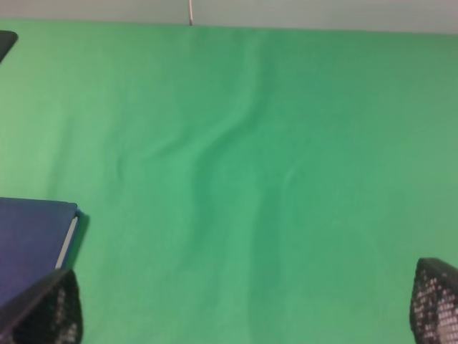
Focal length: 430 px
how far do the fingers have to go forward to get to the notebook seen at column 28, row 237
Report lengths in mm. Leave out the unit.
257
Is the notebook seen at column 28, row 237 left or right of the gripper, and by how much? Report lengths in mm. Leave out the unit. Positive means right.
-180
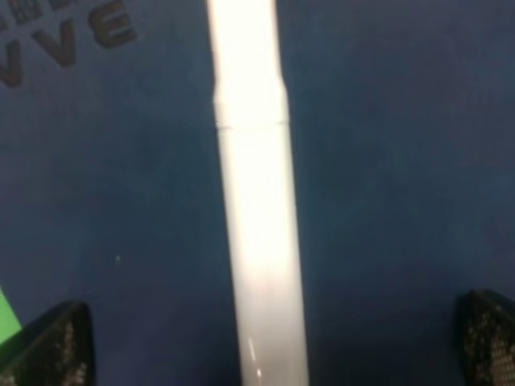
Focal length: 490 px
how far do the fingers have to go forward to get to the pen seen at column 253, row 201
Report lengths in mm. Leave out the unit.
5
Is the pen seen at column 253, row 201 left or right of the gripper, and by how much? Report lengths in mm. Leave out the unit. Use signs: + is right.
-4
